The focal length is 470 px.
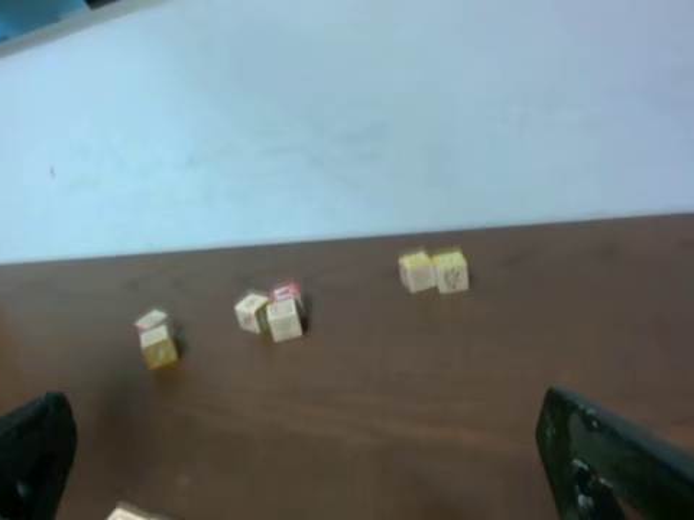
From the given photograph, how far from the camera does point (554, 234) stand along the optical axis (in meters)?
0.566

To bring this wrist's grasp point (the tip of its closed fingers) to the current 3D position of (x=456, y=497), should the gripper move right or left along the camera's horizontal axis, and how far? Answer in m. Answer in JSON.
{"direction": "right", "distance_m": 0.078}

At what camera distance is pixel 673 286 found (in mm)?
448

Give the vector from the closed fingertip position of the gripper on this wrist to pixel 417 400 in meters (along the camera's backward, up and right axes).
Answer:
(-0.285, -0.077, 0.065)

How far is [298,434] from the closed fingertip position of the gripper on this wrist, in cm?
29.5

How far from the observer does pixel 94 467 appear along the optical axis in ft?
1.218

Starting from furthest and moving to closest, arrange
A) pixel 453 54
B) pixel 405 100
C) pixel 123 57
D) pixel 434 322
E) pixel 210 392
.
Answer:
pixel 123 57 → pixel 405 100 → pixel 453 54 → pixel 434 322 → pixel 210 392

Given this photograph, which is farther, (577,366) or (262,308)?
(262,308)

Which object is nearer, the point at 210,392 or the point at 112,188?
the point at 210,392

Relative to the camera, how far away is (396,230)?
0.644 metres

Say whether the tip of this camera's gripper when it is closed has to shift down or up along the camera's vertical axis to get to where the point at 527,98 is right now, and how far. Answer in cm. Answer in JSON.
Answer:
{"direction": "up", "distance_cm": 21.0}

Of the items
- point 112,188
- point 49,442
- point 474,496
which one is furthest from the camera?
point 112,188

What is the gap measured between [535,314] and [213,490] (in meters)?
0.316

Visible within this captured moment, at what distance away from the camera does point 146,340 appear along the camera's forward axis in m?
0.473

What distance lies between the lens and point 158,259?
738mm

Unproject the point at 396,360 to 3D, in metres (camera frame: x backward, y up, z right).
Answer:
(-0.425, -0.089, 0.043)

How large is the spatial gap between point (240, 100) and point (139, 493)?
470mm

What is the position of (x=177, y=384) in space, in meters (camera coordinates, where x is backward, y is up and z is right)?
(-0.448, -0.124, -0.168)

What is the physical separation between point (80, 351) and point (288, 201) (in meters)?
0.332

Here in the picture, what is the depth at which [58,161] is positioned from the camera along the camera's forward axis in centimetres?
72.2

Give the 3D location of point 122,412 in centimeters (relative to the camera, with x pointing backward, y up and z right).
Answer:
(-42.5, -14.6, -21.4)

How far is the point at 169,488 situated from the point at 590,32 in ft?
1.866

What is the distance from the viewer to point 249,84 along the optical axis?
59.2cm

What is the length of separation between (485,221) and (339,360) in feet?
0.939

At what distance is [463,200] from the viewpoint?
60.3cm

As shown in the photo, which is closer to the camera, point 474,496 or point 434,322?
point 474,496
